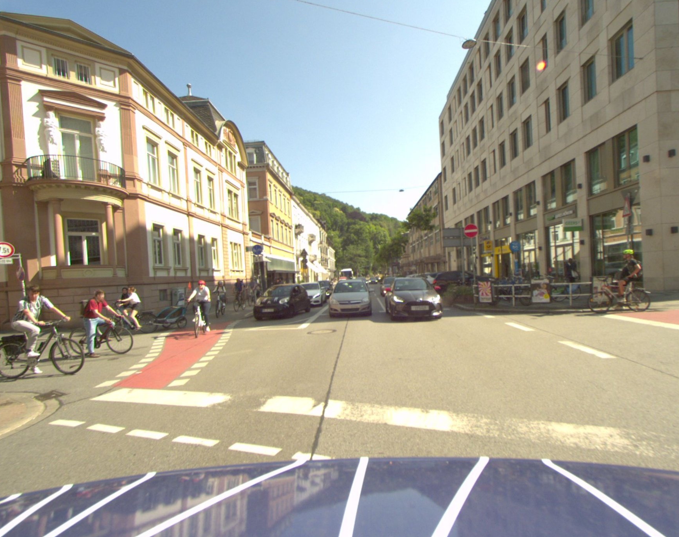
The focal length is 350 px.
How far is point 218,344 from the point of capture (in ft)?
33.2

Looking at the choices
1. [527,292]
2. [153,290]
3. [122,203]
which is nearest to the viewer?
[527,292]

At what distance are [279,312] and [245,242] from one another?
19320mm

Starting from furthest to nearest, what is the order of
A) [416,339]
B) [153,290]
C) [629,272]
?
[153,290], [629,272], [416,339]

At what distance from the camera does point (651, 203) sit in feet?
49.3

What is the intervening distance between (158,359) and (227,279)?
19.0 metres

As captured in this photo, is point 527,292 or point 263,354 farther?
point 527,292

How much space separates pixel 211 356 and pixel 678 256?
18844 millimetres

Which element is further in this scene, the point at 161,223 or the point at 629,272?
the point at 161,223

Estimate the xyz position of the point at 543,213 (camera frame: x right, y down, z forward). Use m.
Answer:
(14.66, -3.92, 24.58)

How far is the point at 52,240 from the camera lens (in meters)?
15.5

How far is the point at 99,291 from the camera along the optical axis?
1521 centimetres

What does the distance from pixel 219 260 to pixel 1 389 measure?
779 inches

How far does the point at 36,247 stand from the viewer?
600 inches

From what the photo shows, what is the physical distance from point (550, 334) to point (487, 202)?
1190 inches

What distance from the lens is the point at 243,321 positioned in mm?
16403

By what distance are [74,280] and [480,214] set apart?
1435 inches

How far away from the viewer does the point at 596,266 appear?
19.3 meters

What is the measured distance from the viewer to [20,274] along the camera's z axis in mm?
14395

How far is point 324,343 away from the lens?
901cm

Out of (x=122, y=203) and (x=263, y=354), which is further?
(x=122, y=203)

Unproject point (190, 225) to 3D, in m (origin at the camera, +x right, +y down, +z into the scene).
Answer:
(-8.92, -2.52, 22.25)

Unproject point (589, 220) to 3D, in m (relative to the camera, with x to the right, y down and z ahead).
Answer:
(14.38, -2.73, 19.48)
